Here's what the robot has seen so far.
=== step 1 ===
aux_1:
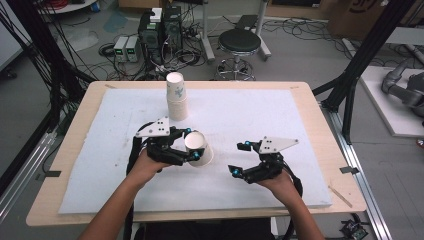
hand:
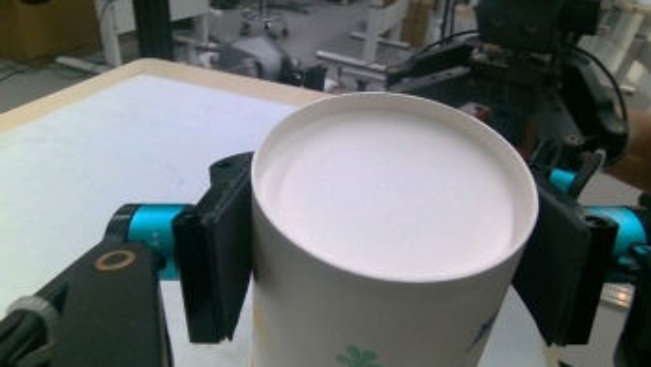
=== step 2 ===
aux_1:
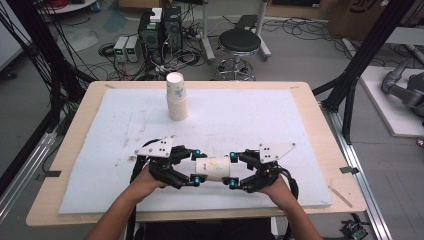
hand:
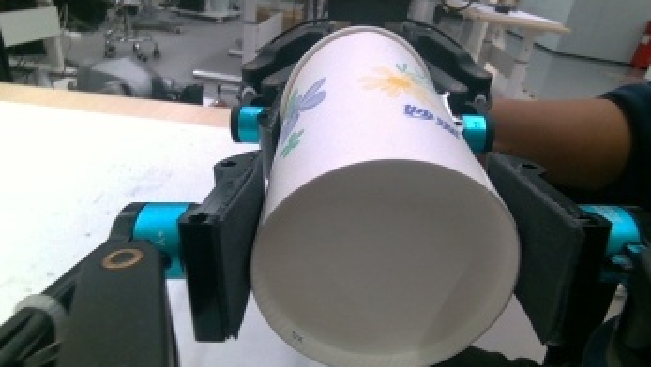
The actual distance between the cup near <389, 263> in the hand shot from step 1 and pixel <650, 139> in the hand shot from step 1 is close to 0.305 m.
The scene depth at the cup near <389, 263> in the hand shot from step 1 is 0.075 m.
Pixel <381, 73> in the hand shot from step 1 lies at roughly 2.590 m from the camera.
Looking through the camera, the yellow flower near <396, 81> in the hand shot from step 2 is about 0.110 m away.
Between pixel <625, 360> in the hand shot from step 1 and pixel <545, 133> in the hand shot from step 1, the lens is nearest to pixel <625, 360> in the hand shot from step 1.
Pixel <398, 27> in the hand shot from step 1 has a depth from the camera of 3.223 m.
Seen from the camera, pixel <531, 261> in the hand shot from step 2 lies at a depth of 0.081 m.
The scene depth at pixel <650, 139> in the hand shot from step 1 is 0.281 m.
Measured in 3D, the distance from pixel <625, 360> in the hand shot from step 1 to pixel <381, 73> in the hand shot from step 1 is 2.643 m.
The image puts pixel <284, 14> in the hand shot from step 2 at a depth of 3.236 m.
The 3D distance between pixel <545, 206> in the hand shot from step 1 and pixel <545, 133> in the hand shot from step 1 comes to 0.133 m.
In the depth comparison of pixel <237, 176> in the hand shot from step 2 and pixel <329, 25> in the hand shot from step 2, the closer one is pixel <237, 176> in the hand shot from step 2.
